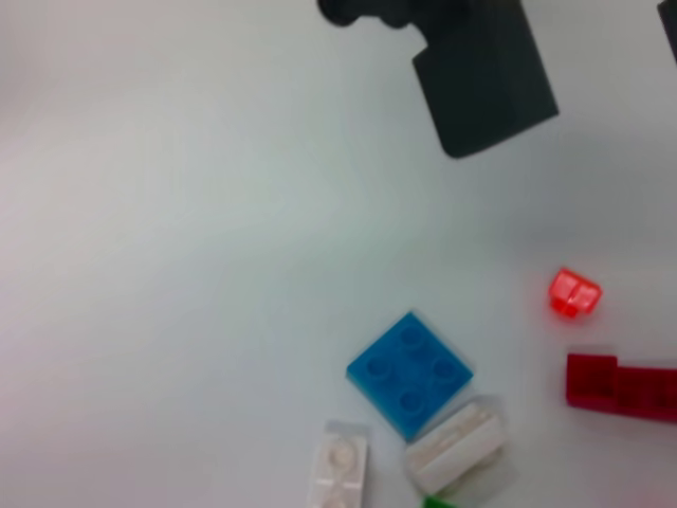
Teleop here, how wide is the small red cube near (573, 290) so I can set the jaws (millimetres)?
approximately 17 mm
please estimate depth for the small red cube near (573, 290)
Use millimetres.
approximately 227 mm
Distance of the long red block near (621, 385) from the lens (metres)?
approximately 0.215 m
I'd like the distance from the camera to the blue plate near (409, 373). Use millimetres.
approximately 217 mm
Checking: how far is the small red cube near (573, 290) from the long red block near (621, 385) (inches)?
approximately 1.4 in
